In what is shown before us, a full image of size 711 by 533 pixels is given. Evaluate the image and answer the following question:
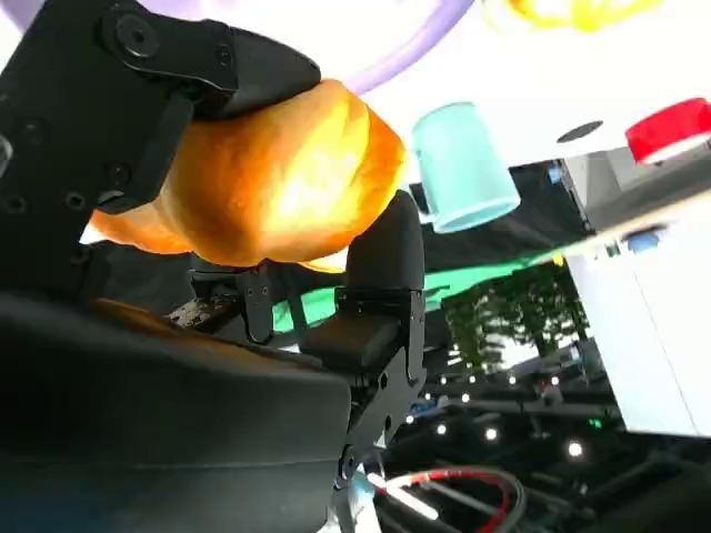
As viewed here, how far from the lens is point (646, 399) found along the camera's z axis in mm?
2347

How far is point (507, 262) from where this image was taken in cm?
95.8

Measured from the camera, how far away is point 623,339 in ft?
7.735

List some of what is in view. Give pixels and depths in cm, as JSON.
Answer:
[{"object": "teal mug", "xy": [461, 167], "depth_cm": 35.7}]

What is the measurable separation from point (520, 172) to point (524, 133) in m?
0.538

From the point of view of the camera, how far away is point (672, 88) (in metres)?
0.477

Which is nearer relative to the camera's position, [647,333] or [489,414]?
[647,333]

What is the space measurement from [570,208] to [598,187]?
1.015m

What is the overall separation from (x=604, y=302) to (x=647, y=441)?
7.322ft

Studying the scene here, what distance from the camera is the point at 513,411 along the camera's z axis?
4445mm

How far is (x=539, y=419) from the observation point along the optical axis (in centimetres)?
430.7

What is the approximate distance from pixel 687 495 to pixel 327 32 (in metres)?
4.180

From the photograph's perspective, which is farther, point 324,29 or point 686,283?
point 686,283

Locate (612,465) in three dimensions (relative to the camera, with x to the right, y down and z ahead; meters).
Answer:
(2.333, 1.781, 3.918)

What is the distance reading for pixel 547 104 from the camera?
0.425m

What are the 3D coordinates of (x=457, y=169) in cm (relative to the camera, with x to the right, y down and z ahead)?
(8.3, -8.3, 35.8)

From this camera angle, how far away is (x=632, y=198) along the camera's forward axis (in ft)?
5.858

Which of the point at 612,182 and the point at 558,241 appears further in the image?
the point at 612,182
